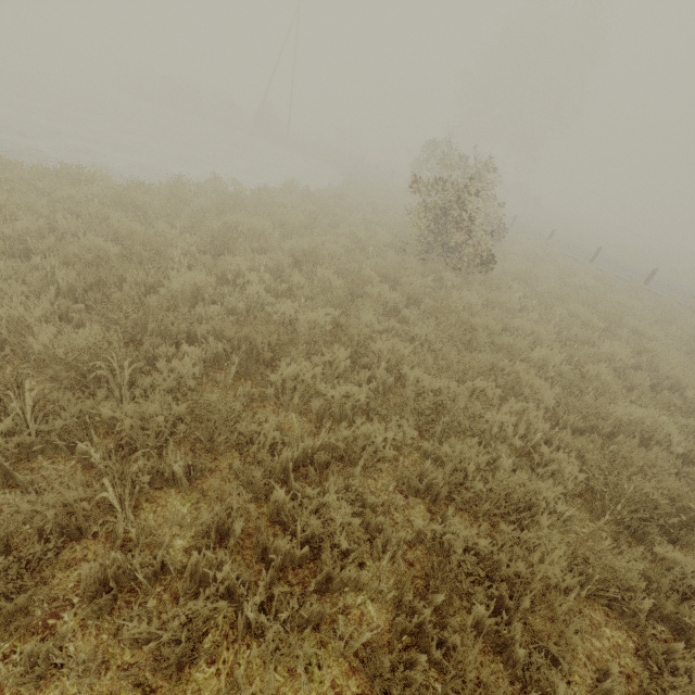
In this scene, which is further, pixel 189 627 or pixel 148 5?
pixel 148 5

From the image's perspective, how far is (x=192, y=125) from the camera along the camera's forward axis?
3123cm

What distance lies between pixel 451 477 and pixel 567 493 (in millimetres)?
1368

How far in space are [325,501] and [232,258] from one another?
4.97 metres

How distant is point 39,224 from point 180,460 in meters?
5.06

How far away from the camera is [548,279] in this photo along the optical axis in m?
12.2

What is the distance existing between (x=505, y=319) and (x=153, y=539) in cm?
715

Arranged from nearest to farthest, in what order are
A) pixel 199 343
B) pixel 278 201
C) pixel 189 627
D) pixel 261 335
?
pixel 189 627, pixel 261 335, pixel 199 343, pixel 278 201

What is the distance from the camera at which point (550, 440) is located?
456cm

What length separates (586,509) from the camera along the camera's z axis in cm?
395

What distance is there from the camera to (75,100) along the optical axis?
26203mm

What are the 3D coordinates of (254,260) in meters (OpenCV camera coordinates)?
(-1.89, -1.78, 7.07)

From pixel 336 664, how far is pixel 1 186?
918 centimetres

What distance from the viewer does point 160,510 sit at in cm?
282

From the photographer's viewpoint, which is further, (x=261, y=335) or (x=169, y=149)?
(x=169, y=149)

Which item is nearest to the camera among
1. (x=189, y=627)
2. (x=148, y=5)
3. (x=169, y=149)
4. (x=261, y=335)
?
(x=189, y=627)

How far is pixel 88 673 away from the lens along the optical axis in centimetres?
198

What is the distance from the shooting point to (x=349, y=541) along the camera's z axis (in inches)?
118
